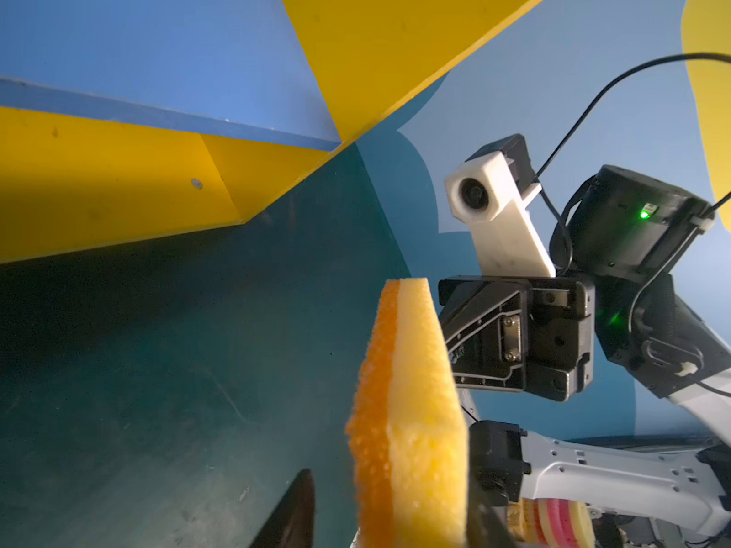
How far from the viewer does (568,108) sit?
0.526 metres

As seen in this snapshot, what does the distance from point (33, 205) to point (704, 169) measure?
780 millimetres

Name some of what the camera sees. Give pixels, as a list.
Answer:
- sponge (405, 404)

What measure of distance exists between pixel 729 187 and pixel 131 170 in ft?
2.503

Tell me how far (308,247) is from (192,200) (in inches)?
5.86

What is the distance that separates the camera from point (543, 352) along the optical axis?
0.599 ft

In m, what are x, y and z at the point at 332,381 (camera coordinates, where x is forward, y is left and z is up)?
(0.356, 0.038, -0.120)

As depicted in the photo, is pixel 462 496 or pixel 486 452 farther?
pixel 486 452

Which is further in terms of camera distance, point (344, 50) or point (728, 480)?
point (728, 480)

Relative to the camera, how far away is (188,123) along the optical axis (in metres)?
0.146

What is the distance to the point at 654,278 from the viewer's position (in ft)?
0.705

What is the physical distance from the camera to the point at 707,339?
0.218 meters

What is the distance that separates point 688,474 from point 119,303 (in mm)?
576

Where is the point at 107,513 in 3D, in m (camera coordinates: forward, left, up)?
(0.175, 0.149, -0.129)

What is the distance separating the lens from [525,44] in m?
0.533

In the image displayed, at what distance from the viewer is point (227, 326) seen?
27.7 cm

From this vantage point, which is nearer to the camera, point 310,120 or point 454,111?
point 310,120

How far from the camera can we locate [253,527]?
9.12 inches
